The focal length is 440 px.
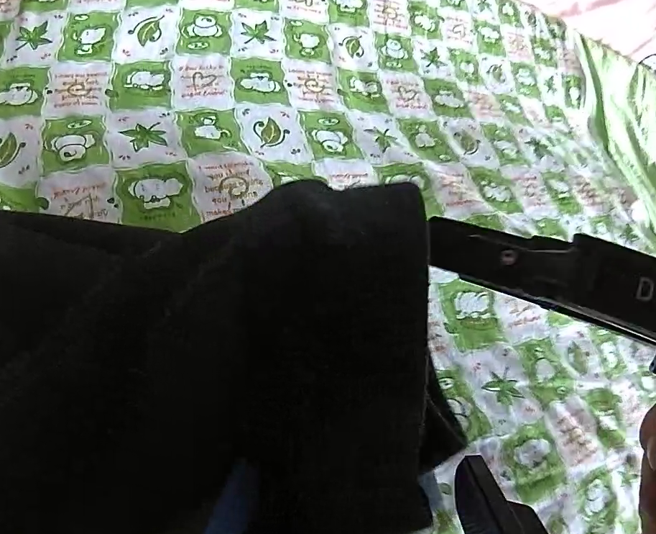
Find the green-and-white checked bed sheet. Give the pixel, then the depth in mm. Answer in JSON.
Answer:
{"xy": [233, 81], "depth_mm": 278}

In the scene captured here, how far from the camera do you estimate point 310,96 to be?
0.303 m

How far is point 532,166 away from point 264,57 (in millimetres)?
237

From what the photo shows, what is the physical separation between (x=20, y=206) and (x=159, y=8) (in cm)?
17.7

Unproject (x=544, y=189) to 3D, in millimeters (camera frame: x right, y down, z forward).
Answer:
(184, -73, 347)

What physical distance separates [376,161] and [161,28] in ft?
0.598

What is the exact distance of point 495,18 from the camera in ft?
1.359

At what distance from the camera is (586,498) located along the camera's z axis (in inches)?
8.33

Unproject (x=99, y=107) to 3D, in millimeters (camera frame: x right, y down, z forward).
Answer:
(-137, -102, 233)

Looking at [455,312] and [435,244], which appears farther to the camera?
[455,312]

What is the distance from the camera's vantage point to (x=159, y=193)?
0.711ft

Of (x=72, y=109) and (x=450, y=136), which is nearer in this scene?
(x=72, y=109)

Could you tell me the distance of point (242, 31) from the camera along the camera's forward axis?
29.5 centimetres

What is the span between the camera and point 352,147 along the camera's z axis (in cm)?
29.5

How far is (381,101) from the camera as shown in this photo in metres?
0.331

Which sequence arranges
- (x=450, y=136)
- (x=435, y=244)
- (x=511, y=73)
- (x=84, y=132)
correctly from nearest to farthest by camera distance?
(x=435, y=244) < (x=84, y=132) < (x=450, y=136) < (x=511, y=73)

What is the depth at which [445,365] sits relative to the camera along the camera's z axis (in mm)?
235

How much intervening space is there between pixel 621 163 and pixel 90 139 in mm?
547
